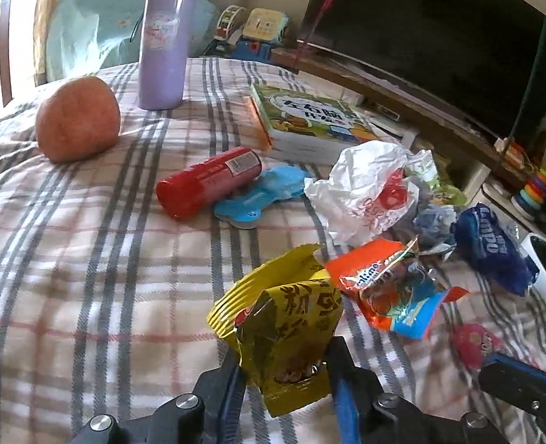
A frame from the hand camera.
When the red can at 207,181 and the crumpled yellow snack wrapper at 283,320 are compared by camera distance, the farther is the red can.
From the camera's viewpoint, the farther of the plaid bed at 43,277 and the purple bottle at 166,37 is the purple bottle.
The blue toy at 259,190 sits 9.5 inches from the camera.
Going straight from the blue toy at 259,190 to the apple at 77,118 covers 7.3 inches.
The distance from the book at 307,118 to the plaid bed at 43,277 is 12.2 inches.
